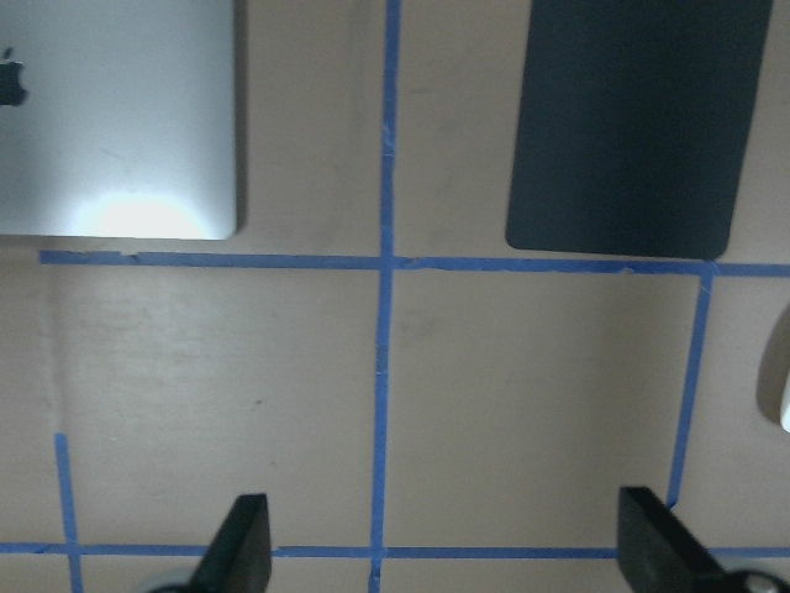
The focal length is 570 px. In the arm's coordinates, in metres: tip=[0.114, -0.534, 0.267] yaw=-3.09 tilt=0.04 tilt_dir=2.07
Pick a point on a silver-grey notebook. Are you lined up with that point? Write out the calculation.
Silver-grey notebook: at (119, 135)
Going straight down, the gripper lands at: (408, 321)
Offset right in the image ~ -0.193 m
Offset up in the image ~ 0.137 m
Image right, in the arm's axes = (cos(yaw), sin(yaw)) = (cos(-3.09), sin(-3.09)) = (-0.999, -0.052)
Image up, in the arm's axes = (-sin(yaw), cos(yaw)) = (0.052, -0.999)
Move = offset right * image right + offset up * image up = -0.193 * (-0.999, -0.052) + 0.137 * (0.052, -0.999) = (0.200, -0.127) m
Goal = tip + move = (0.114, -0.534) + (0.200, -0.127) = (0.314, -0.661) m
Distance to move = sqrt(0.200**2 + (-0.127)**2) = 0.237 m
Lined up (within 0.02 m)? 0.237 >= 0.02, so no
